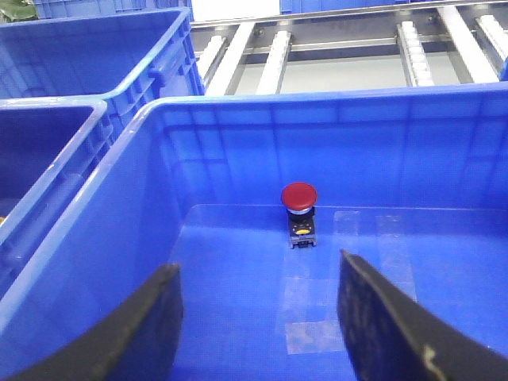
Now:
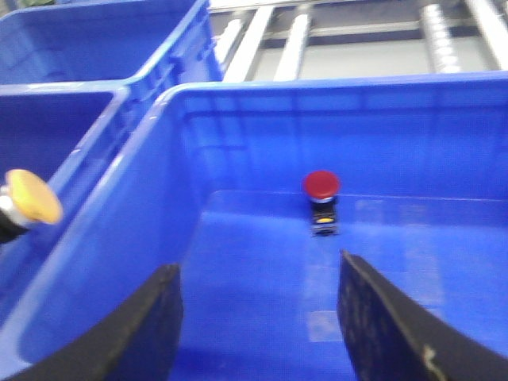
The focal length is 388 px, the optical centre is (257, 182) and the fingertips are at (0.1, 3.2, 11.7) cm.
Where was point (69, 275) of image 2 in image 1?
[41, 292]
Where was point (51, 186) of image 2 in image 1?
[25, 202]
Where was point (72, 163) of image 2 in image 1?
[47, 177]
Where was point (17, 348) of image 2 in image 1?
out of view
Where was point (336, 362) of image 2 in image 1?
[311, 374]
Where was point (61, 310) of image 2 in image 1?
[31, 330]
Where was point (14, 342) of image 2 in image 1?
out of view
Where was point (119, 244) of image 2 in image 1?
[95, 258]
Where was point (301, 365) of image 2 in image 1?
[281, 377]
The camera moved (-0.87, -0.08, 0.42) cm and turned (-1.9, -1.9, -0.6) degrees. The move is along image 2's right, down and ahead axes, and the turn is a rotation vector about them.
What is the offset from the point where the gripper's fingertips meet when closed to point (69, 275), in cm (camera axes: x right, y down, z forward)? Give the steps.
Match in image 1: (41, 292)
Lens distortion: small, but the shift is too small to rely on once the turn is undone
Depth by eye ~ 28.0 cm
Right of the camera ~ -13.4 cm
Down from the camera ~ 6.7 cm
From the fingertips = (right, down, depth) - fingertips = (-13.4, 6.7, 28.0) - (0.1, 3.2, 11.7) = (-13.5, 3.5, 16.3) cm
Would closing now pinch that exact spot? no
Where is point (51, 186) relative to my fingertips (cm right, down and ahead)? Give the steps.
Match in image 1: (25, 202)
Lens distortion: small
Corrected for the turn = (25, 202) rotated by (1.9, 1.9, 0.6) degrees = (42, 187)
Disparity in x = 42 - 51 = -9 px, too small to triangulate
Depth by eye ~ 30.4 cm
Right of the camera = (x - centre x) * depth / focal length = (51 - 257) * 30.4 / 388 = -16.1 cm
Down from the camera = (y - centre y) * depth / focal length = (186 - 182) * 30.4 / 388 = 0.3 cm
From the fingertips = (right, down, depth) - fingertips = (-16.1, 0.3, 30.4) - (0.1, 3.2, 11.7) = (-16.2, -2.9, 18.7) cm
Would closing now pinch that exact spot? no
